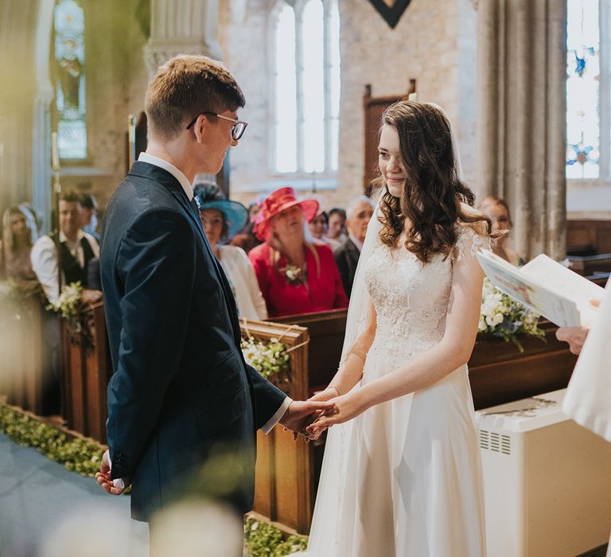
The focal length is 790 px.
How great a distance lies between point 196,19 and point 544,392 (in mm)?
5087

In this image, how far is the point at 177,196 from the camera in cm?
188

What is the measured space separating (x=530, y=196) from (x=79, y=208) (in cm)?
381

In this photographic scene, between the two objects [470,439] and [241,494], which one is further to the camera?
[470,439]

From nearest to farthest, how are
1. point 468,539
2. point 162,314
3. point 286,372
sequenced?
point 162,314, point 468,539, point 286,372

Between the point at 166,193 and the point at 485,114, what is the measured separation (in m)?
5.61

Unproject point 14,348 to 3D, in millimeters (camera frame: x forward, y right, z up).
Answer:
(6395, -2342, -567)

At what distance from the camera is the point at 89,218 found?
666 centimetres

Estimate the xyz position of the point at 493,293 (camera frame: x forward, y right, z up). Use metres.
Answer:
(3.84, 0.91, -0.07)

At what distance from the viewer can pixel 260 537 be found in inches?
147

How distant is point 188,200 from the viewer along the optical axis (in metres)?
1.97

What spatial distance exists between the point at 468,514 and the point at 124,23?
718 centimetres

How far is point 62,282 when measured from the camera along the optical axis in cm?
621

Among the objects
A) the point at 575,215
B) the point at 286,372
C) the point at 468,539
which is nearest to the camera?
the point at 468,539

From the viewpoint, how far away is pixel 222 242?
202 inches

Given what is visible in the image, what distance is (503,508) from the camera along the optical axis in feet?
10.8

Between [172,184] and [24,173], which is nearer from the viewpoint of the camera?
[172,184]

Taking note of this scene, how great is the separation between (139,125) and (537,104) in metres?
3.85

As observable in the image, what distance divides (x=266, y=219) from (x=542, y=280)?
3.03 m

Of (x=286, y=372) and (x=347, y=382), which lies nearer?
(x=347, y=382)

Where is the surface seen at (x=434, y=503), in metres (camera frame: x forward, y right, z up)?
(2.29, 0.37, -0.65)

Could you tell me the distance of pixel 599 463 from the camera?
3.60 meters

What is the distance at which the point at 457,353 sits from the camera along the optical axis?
7.47 feet
